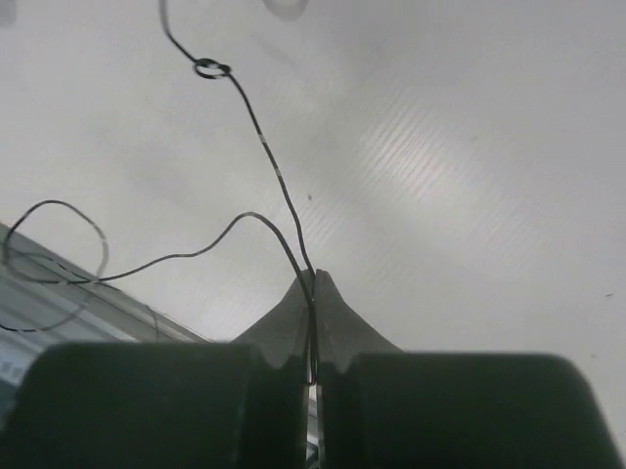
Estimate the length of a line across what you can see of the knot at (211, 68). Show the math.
Real size ≈ 2.5 cm
Edges: (194, 68), (230, 68)
Size in pixels = 230 - 194 = 36 px
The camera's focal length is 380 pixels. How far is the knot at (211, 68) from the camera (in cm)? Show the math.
Depth = focal length × real size / size in pixels = 380 × 2.5 / 36 = 26.4 cm
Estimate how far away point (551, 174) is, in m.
0.263
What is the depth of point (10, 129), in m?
0.281
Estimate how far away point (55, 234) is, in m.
0.310
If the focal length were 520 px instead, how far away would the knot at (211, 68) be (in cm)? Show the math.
Depth = focal length × real size / size in pixels = 520 × 2.5 / 36 = 36.1 cm
